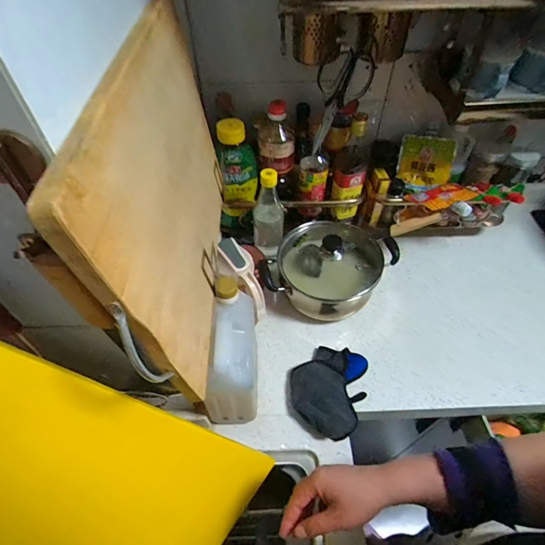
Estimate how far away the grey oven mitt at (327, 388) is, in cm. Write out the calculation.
Edges: (327, 347), (327, 438)
Real span ≈ 16.8 cm
Span in the image = 438 − 347 = 91 px
Focal length ≈ 350 px
Distance from the camera = focal length × real span / span in the image = 350 × 16.8 / 91 = 64.6 cm
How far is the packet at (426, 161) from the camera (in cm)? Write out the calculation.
Edges: (398, 157), (455, 156)
Real span ≈ 12.7 cm
Span in the image = √((455 − 398)² + (157 − 156)²) = 57 px
Distance from the camera = focal length × real span / span in the image = 350 × 12.7 / 57 = 78.0 cm
